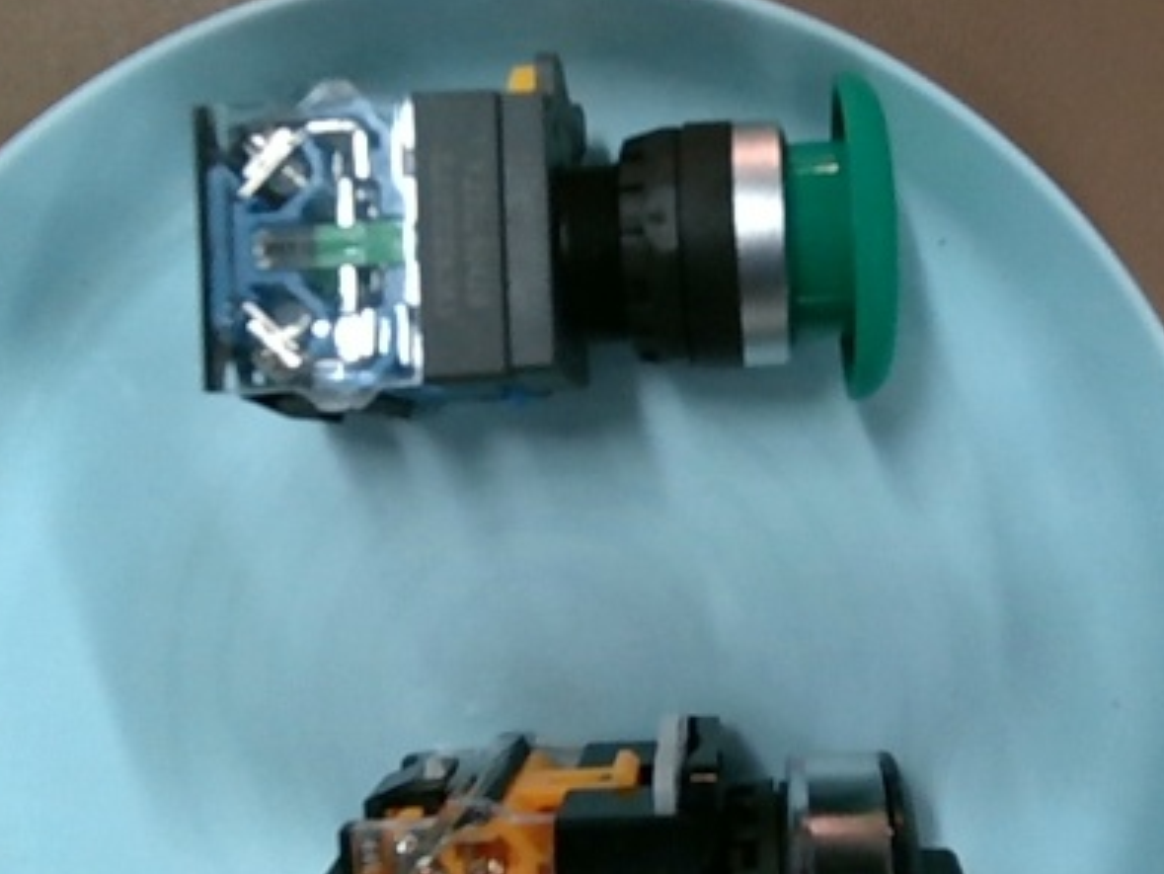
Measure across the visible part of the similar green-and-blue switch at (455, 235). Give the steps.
Physical size ≈ 7.6 cm
Endpoints: (203, 246), (895, 218)
Size in pixels = √((895 − 203)² + (246 − 218)²) = 693 px
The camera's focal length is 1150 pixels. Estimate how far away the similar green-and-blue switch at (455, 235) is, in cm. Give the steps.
Distance from the camera = focal length × physical size / size in pixels = 1150 × 7.6 / 693 = 12.6 cm
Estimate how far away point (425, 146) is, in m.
0.125
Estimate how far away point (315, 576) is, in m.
0.154
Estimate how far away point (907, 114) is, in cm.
13.9
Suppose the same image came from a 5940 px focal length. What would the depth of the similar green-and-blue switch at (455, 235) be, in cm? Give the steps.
Distance from the camera = focal length × physical size / size in pixels = 5940 × 7.6 / 693 = 65.1 cm
